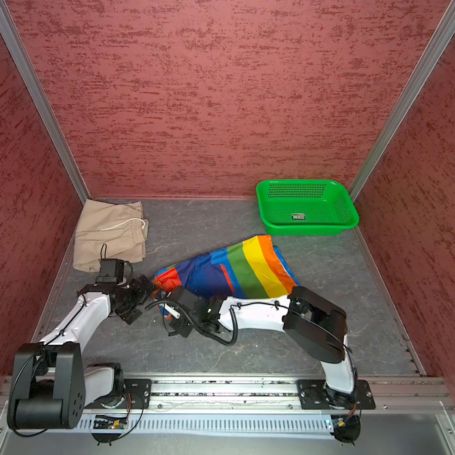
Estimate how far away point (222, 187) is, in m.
1.228
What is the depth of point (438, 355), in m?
0.793
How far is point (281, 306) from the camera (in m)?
0.526
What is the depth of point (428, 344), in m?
0.833
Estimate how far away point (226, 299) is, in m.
0.646
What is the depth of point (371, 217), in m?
1.111
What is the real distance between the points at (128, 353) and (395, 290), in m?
0.941
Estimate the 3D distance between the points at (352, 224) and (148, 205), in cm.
83.2
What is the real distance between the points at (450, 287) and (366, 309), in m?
0.239
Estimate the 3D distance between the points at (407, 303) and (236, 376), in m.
0.629
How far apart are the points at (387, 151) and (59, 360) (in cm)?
120.2
